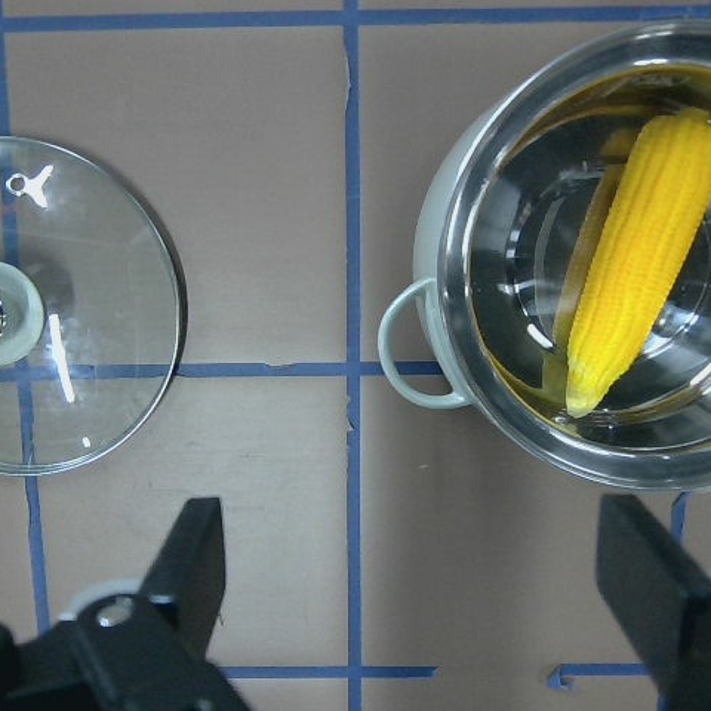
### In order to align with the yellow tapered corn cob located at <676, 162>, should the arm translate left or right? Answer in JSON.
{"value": "right"}

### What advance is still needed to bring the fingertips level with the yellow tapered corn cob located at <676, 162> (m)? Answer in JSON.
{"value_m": 0.244}

